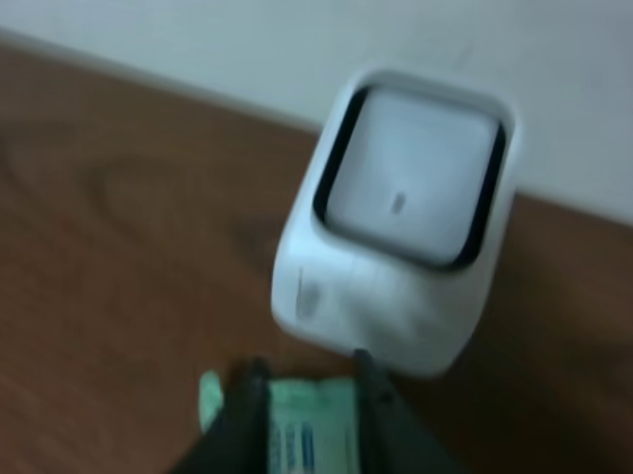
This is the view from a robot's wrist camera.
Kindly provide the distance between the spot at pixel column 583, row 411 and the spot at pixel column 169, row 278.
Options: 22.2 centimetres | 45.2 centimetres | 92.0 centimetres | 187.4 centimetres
22.2 centimetres
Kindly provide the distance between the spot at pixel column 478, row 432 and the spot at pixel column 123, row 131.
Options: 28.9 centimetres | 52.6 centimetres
28.9 centimetres
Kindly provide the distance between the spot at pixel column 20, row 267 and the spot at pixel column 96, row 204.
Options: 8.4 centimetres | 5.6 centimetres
5.6 centimetres
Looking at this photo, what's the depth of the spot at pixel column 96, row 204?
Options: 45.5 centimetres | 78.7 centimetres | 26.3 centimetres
26.3 centimetres
